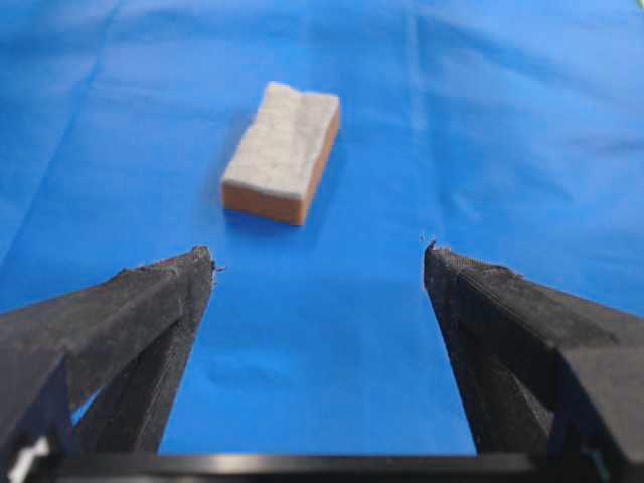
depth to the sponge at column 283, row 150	43.5 centimeters
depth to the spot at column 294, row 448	32.9 centimeters
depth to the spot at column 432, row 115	52.0 centimeters
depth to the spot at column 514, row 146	50.3 centimeters
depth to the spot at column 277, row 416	33.9 centimeters
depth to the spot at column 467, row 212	45.1 centimeters
